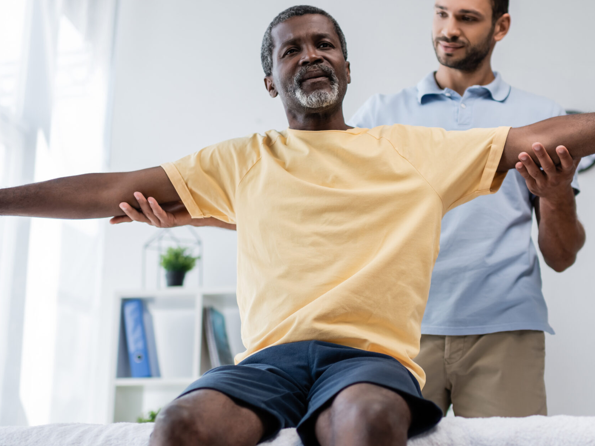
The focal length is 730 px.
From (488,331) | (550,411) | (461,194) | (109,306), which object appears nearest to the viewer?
(461,194)

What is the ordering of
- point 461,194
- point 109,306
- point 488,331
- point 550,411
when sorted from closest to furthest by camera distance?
point 461,194 < point 488,331 < point 550,411 < point 109,306

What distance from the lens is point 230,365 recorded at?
1.15 metres

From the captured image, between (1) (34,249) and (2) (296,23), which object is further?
(1) (34,249)

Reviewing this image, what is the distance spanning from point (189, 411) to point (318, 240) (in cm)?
42

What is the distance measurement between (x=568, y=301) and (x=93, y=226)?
1765 mm

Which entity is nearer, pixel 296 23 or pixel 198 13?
pixel 296 23

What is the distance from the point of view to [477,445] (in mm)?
1021

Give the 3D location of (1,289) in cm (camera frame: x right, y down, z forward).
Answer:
(-89, 20, 223)

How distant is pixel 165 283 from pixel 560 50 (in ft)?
5.54

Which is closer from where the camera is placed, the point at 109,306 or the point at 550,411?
the point at 550,411

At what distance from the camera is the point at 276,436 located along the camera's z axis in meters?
1.08

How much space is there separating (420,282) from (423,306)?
5 centimetres

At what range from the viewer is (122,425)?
1.16 metres

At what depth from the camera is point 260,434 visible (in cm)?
106

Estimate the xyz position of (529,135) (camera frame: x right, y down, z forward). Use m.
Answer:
(0.42, -0.16, 1.33)

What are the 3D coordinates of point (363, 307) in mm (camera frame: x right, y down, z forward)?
(109, 141, 1211)

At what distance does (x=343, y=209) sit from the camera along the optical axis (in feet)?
4.30

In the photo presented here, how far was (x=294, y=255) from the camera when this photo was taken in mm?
1279

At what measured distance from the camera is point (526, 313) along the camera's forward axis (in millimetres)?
1637

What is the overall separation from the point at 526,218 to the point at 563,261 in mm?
133

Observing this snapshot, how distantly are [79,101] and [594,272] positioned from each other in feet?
6.41

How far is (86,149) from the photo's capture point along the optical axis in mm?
2825
